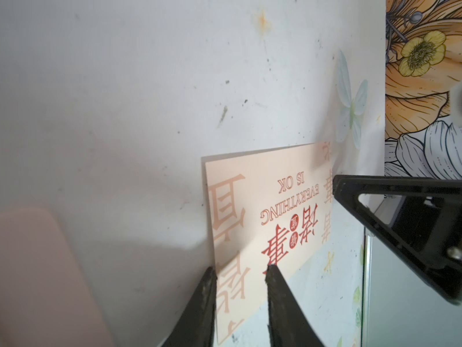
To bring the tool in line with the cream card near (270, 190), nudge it right.
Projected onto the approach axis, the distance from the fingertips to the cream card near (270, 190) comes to 4.5 centimeters.
